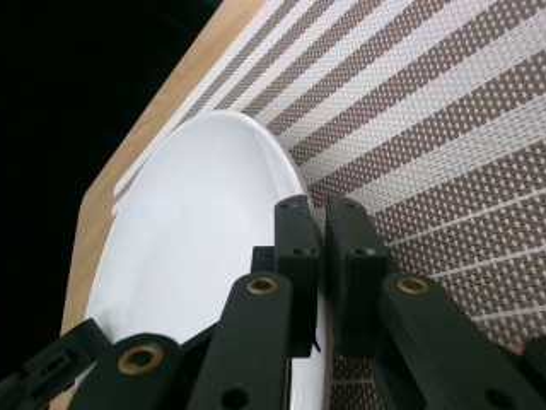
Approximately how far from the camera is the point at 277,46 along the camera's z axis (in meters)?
0.196

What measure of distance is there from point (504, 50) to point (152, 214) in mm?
201

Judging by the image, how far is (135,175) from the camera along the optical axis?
1.150 feet

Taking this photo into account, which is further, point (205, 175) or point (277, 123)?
point (205, 175)

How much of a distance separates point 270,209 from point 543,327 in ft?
0.346

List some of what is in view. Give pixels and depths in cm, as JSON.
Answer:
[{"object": "plate", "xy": [190, 231], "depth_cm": 21.5}]

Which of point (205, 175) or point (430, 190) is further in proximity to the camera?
point (205, 175)

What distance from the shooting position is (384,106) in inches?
5.08

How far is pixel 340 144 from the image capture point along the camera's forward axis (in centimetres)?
14.3

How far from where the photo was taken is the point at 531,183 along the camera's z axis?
0.087 meters

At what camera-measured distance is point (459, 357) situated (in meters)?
0.051

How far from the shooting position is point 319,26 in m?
0.169

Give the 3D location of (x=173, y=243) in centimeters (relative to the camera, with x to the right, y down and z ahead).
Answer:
(-6.0, 2.3, 22.6)

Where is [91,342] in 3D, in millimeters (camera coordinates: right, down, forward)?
(-105, 79, 215)

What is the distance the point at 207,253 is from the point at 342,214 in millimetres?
123

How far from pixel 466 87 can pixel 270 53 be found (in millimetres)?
120

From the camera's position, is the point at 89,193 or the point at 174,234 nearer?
the point at 174,234

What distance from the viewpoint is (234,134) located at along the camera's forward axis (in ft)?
0.590
